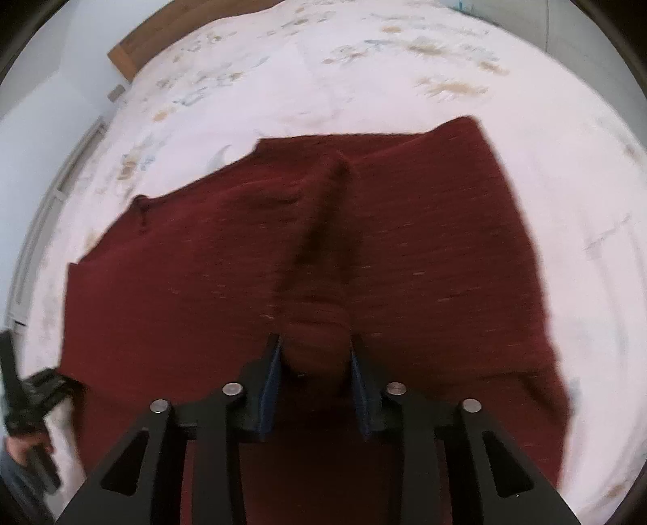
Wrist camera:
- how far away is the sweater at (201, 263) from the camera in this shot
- 15.6 cm.
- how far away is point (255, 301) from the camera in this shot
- 13.7 cm.
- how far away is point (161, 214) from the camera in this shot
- 21.8 cm.
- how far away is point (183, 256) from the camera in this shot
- 16.7 cm.
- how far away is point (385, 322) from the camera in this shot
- 12.3 cm.
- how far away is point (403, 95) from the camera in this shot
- 20.0 cm.
